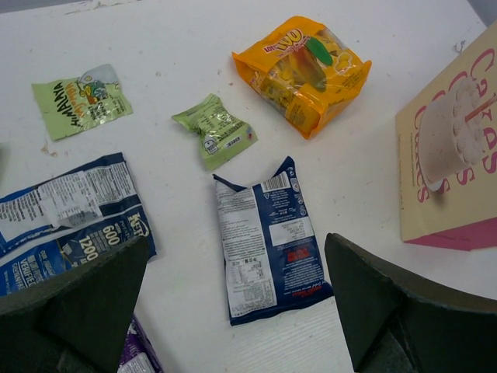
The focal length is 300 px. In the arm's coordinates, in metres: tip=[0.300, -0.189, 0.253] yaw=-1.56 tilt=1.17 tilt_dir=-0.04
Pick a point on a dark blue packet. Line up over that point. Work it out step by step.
Dark blue packet: pixel (273, 266)
Where the gripper would land: (218, 270)
Error right in the image ≈ 0.063 m
Error up in the image ≈ 0.003 m
Image right, in the arm's axes = (cos(yaw), sin(yaw)) = (cos(-1.56), sin(-1.56)) = (0.011, -1.000)
Image up, in the arm's axes = (-sin(yaw), cos(yaw)) = (1.000, 0.011)
Move = error right * image right + error up * image up = 0.063 * (0.011, -1.000) + 0.003 * (1.000, 0.011) = (0.004, -0.063) m
Target = tip + move = (0.300, -0.189) + (0.004, -0.063) = (0.304, -0.252) m
Length of the move = sqrt(0.004^2 + (-0.063)^2) = 0.063 m
Lined up before the move (within 0.02 m)? 0.063 >= 0.02, so no
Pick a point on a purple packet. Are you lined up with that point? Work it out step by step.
Purple packet: pixel (138, 357)
Where the gripper would land: (218, 270)
Error right in the image ≈ -0.081 m
Error up in the image ≈ -0.091 m
Image right, in the arm's axes = (cos(yaw), sin(yaw)) = (cos(-1.56), sin(-1.56)) = (0.011, -1.000)
Image up, in the arm's axes = (-sin(yaw), cos(yaw)) = (1.000, 0.011)
Move = error right * image right + error up * image up = -0.081 * (0.011, -1.000) + (-0.091) * (1.000, 0.011) = (-0.092, 0.080) m
Target = tip + move = (0.300, -0.189) + (-0.092, 0.080) = (0.208, -0.109) m
Length of the move = sqrt((-0.092)^2 + 0.080^2) = 0.122 m
Lined up (within 0.02 m)? 0.122 >= 0.02, so no
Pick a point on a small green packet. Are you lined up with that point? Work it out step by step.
Small green packet: pixel (225, 135)
Where the gripper would land: (218, 270)
Error right in the image ≈ 0.002 m
Error up in the image ≈ 0.175 m
Image right, in the arm's axes = (cos(yaw), sin(yaw)) = (cos(-1.56), sin(-1.56)) = (0.011, -1.000)
Image up, in the arm's axes = (-sin(yaw), cos(yaw)) = (1.000, 0.011)
Move = error right * image right + error up * image up = 0.002 * (0.011, -1.000) + 0.175 * (1.000, 0.011) = (0.175, 0.000) m
Target = tip + move = (0.300, -0.189) + (0.175, 0.000) = (0.475, -0.189) m
Length of the move = sqrt(0.175^2 + 0.000^2) = 0.175 m
Lined up (within 0.02 m)? 0.175 >= 0.02, so no
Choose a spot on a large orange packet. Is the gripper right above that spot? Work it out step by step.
Large orange packet: pixel (300, 67)
Where the gripper would land: (218, 270)
Error right in the image ≈ 0.102 m
Error up in the image ≈ 0.269 m
Image right, in the arm's axes = (cos(yaw), sin(yaw)) = (cos(-1.56), sin(-1.56)) = (0.011, -1.000)
Image up, in the arm's axes = (-sin(yaw), cos(yaw)) = (1.000, 0.011)
Move = error right * image right + error up * image up = 0.102 * (0.011, -1.000) + 0.269 * (1.000, 0.011) = (0.270, -0.099) m
Target = tip + move = (0.300, -0.189) + (0.270, -0.099) = (0.570, -0.288) m
Length of the move = sqrt(0.270^2 + (-0.099)^2) = 0.288 m
Lined up (within 0.02 m)? 0.288 >= 0.02, so no
